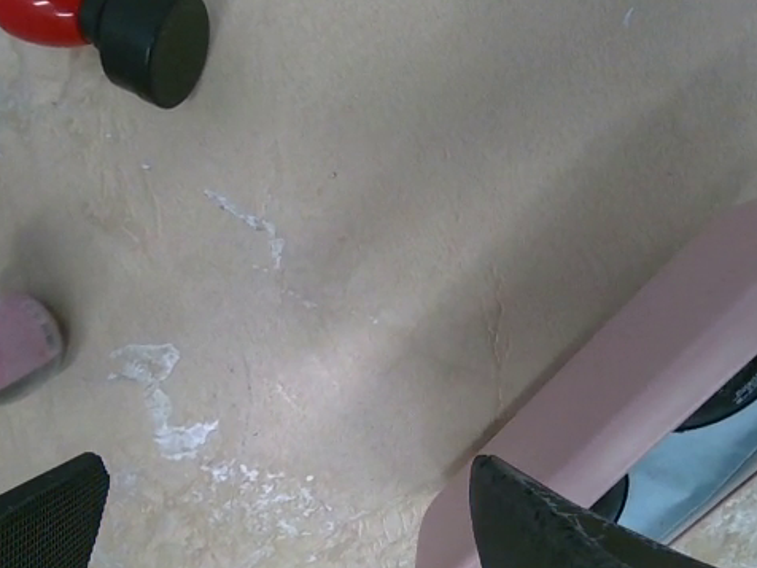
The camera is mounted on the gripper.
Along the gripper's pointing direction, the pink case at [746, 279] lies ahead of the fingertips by 3.7 cm.
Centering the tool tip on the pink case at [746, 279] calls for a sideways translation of 11.5 cm to the right.
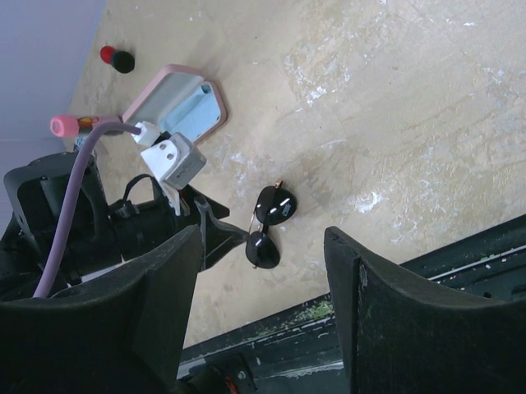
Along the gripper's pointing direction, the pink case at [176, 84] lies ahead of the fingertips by 35.9 cm.
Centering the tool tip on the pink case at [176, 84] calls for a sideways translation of 13.7 cm to the left.
